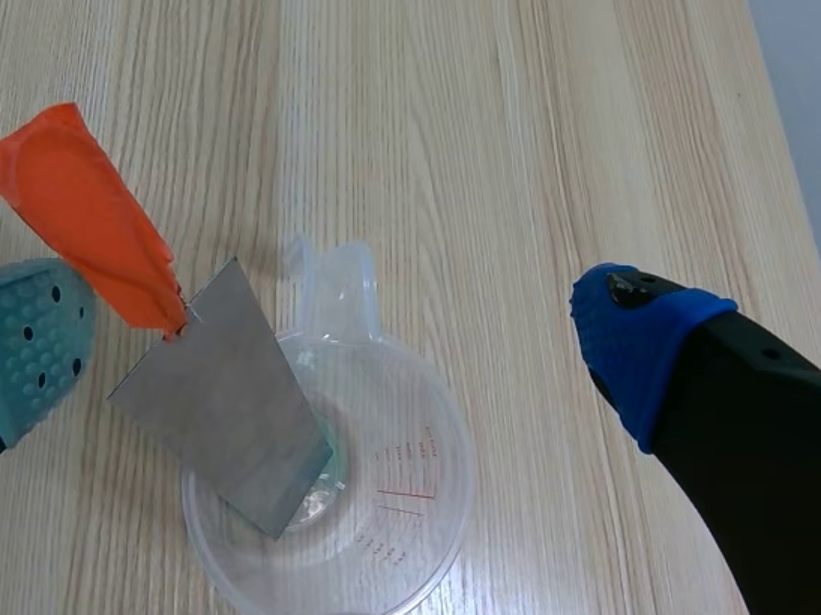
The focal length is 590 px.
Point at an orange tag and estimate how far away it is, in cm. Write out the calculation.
Pixel: (89, 222)
Edges: (60, 256), (138, 202)
Apparent size = sqrt((138 - 60)^2 + (256 - 202)^2) = 95 px
Physical size: about 1.5 cm
Depth = focal length * physical size / apparent size = 590 * 1.5 / 95 = 9.3 cm
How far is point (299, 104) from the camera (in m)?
0.316
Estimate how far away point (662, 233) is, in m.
0.377
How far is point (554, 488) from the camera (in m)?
0.298
